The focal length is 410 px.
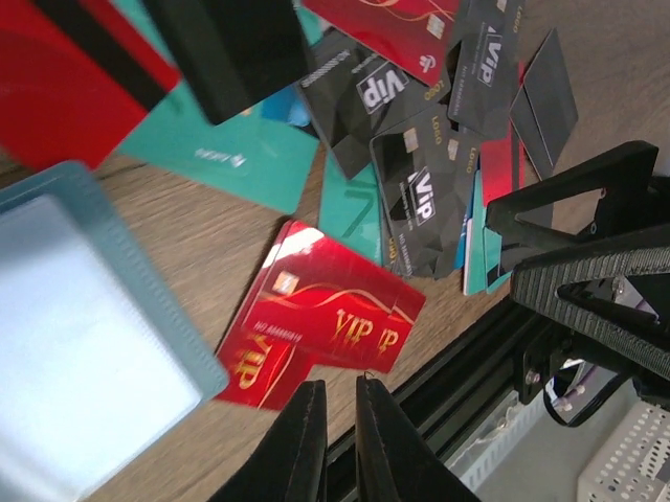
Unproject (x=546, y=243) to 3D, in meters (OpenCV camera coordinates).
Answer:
(0.106, -0.006, 0.209)

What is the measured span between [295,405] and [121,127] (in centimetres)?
10.9

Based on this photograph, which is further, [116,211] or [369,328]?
[369,328]

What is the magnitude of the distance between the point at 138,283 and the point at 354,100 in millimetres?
119

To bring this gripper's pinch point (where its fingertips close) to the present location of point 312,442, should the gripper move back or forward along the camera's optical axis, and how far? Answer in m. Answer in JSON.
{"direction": "back", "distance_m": 0.024}

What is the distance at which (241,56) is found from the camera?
150 millimetres

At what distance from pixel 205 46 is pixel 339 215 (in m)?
0.092

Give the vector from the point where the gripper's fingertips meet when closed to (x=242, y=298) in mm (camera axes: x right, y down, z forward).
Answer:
(-43, -16, 83)

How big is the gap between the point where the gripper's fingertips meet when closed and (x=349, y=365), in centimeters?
13.5

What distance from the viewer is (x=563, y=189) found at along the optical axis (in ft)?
0.650

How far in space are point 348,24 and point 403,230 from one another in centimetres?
10.5

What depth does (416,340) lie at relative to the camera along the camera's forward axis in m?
0.265

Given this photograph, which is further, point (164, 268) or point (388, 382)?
point (388, 382)

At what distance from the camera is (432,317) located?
27.1 cm

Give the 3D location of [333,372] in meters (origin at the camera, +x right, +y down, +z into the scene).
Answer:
(-0.003, 0.064, 0.224)

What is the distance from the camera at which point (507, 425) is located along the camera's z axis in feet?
1.221

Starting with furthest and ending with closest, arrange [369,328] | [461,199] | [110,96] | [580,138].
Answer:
[580,138] > [461,199] > [369,328] > [110,96]

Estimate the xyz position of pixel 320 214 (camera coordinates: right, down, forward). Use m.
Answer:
(-0.009, -0.019, 0.193)

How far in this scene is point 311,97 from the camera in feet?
0.564

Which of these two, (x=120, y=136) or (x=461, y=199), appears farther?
(x=461, y=199)

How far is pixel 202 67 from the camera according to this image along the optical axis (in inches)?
5.61

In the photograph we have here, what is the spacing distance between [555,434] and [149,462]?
47.7 cm

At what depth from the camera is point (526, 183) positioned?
1.000 ft

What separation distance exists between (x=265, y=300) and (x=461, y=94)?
0.520 ft

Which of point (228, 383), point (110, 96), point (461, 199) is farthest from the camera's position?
point (461, 199)

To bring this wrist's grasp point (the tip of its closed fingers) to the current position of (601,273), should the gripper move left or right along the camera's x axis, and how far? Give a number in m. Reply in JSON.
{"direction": "right", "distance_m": 0.087}

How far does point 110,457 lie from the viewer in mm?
146
